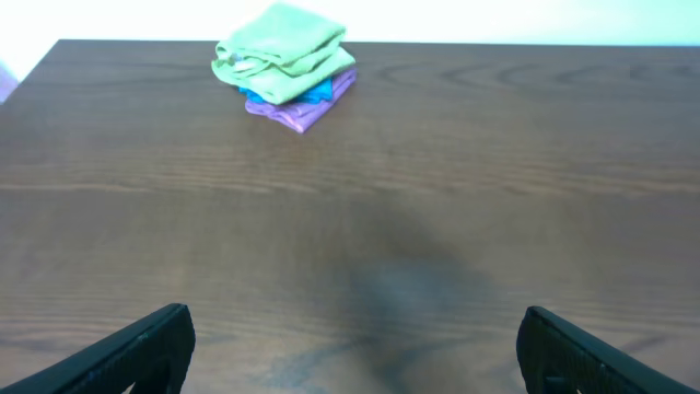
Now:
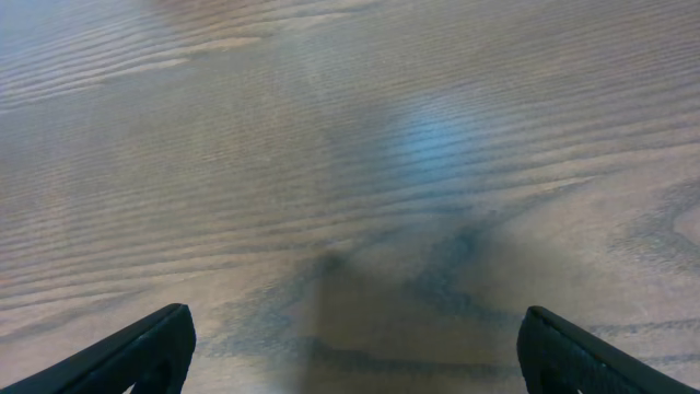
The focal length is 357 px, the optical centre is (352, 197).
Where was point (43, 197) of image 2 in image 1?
[170, 260]
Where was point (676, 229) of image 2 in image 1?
[510, 375]
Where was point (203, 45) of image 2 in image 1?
[285, 185]
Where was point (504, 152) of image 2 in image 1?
[440, 309]
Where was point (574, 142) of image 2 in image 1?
[477, 314]
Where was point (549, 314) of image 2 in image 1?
on the gripper
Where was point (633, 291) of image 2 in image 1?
out of view
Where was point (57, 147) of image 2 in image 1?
[182, 227]
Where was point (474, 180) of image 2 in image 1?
[421, 321]
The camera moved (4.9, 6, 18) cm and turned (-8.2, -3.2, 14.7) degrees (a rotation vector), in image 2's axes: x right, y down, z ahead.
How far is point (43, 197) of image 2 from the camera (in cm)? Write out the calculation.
Same point in image 1: (170, 260)
Lens distortion: small
With the camera's turn undone = (170, 260) rotated by (8.2, 3.2, -14.7) degrees = (212, 247)
Parallax in x = 212 - 43 = 169 px
Pixels from centre = 212 - 352 = -140 px
Depth = (focal length * move right - pixels from centre * move ahead) / parallax = (357 * 4.9 - (-140) * 18) / 169 = (1749.3 - (-2520)) / 169 = 4269.3 / 169 = 25.3 cm
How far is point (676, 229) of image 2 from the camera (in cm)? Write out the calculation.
Same point in image 1: (510, 375)
Lens distortion: small
With the camera's turn undone = (510, 375) rotated by (8.2, 3.2, -14.7) degrees = (559, 273)
Parallax in x = 559 - 676 = -117 px
Pixels from centre = 559 - 352 = 207 px
Depth = (focal length * move right - pixels from centre * move ahead) / parallax = (357 * 4.9 - 207 * 18) / (-117) = (1749.3 - 3726) / (-117) = -1976.7 / (-117) = 16.9 cm
